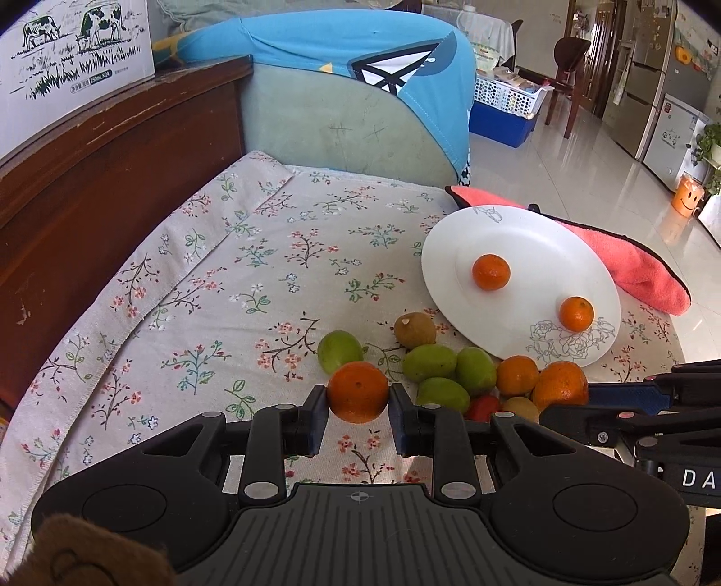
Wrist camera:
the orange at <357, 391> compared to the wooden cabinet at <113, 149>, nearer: orange
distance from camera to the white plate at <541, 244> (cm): 33
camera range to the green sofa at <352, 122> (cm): 40
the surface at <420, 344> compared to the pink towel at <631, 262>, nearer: surface at <420, 344>
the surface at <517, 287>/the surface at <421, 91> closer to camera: surface at <517, 287>
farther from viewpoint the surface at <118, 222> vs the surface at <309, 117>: surface at <309, 117>
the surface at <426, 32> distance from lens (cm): 29
